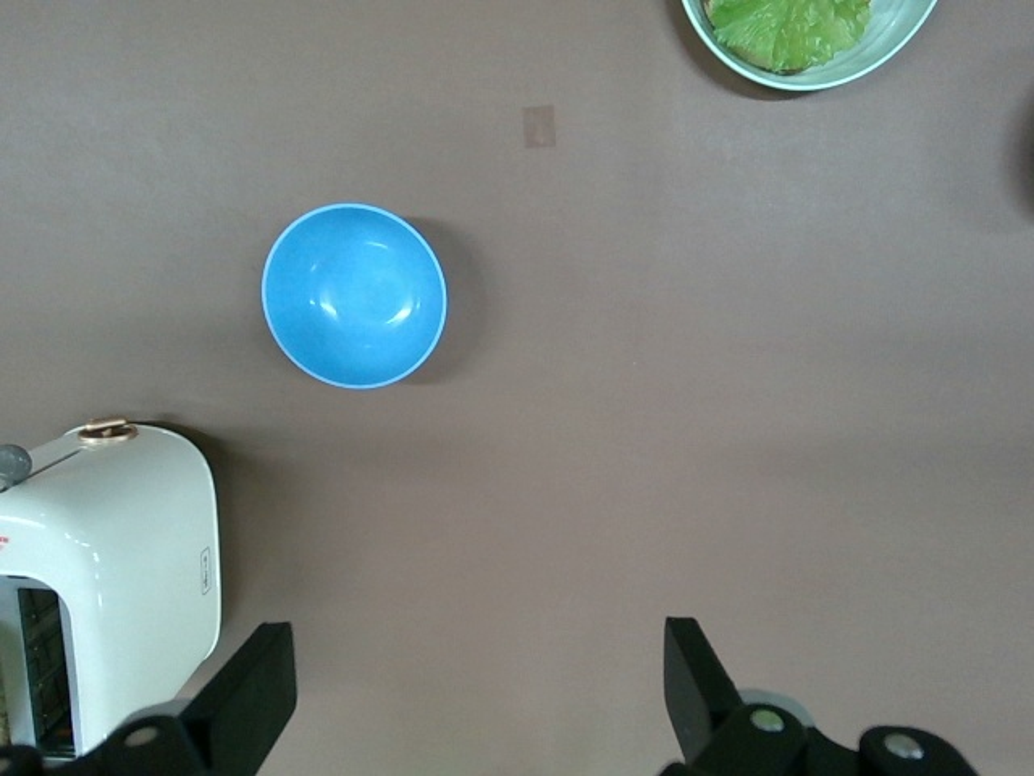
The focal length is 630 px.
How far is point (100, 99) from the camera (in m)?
0.47
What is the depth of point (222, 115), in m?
0.47
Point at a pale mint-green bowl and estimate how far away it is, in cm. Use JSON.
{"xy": [874, 52], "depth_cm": 45.2}
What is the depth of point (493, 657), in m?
0.59
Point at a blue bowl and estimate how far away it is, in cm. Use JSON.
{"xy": [353, 283], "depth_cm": 49.4}
